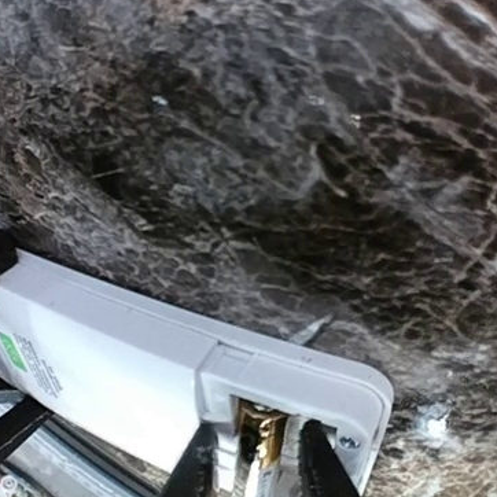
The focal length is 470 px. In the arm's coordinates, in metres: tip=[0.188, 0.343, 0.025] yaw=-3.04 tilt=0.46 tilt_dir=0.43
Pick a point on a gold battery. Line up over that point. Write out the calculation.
Gold battery: pixel (261, 424)
Spot straight below the gripper: (257, 441)
Error right in the image ≈ 0.002 m
Error up in the image ≈ 0.011 m
Image right, in the arm's axes = (cos(yaw), sin(yaw)) = (cos(-3.04), sin(-3.04)) = (-0.995, -0.101)
Image up, in the arm's axes = (-sin(yaw), cos(yaw)) = (0.101, -0.995)
Move = error right * image right + error up * image up = 0.002 * (-0.995, -0.101) + 0.011 * (0.101, -0.995) = (-0.001, -0.011) m
Goal = tip + move = (0.188, 0.343) + (-0.001, -0.011) = (0.187, 0.332) m
Length of the move = sqrt((-0.001)^2 + (-0.011)^2) = 0.011 m
Lined up before the move (within 0.02 m)? 0.011 < 0.02, so yes
